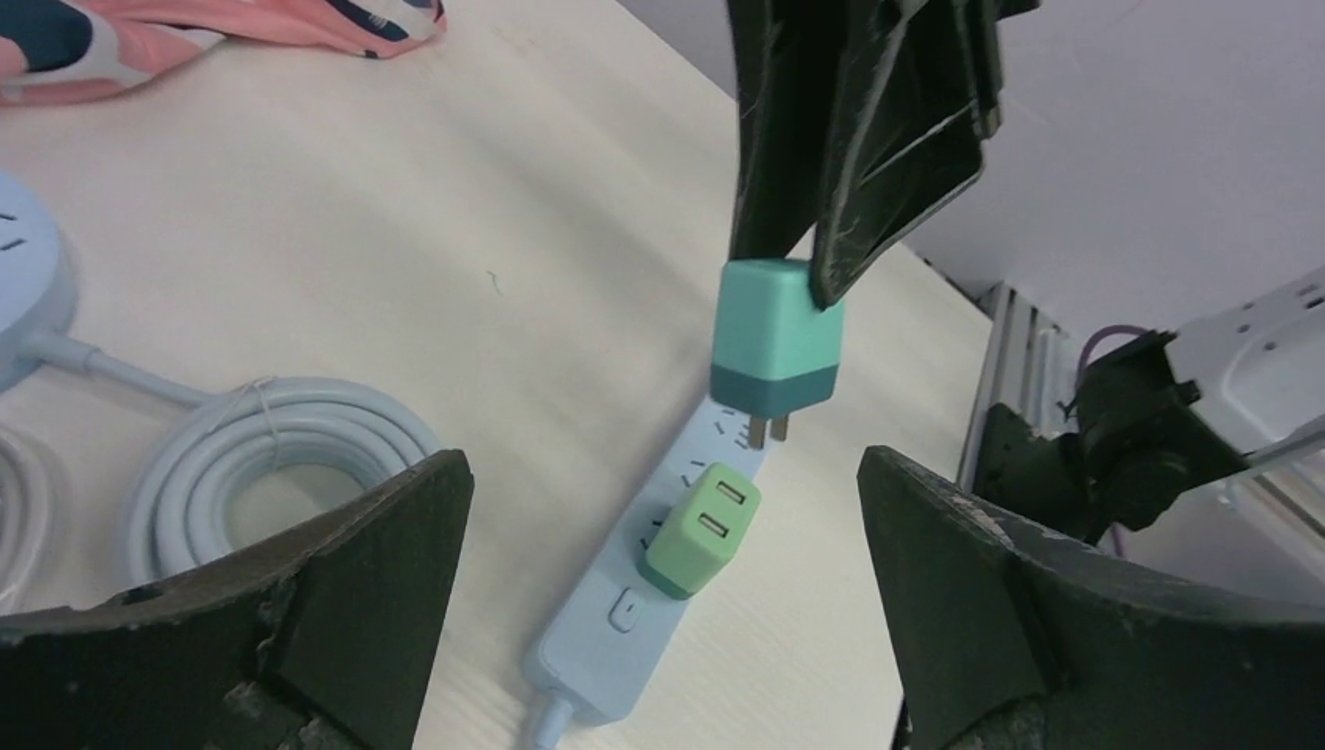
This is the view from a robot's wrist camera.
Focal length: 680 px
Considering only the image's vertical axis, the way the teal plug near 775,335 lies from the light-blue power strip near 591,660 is up.
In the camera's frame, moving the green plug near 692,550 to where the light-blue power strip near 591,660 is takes 1.5 in to the left, 1.7 in down and 0.0 in forward.
